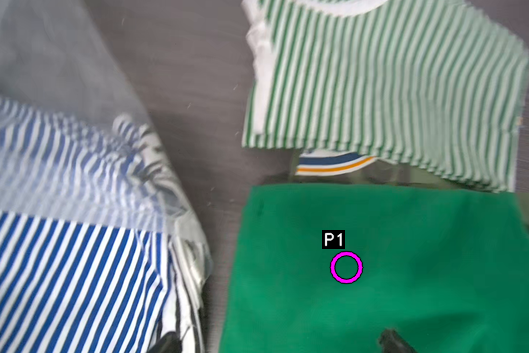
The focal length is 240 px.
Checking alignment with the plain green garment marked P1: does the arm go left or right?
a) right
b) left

a)

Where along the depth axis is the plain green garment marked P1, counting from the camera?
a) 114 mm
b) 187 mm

b)

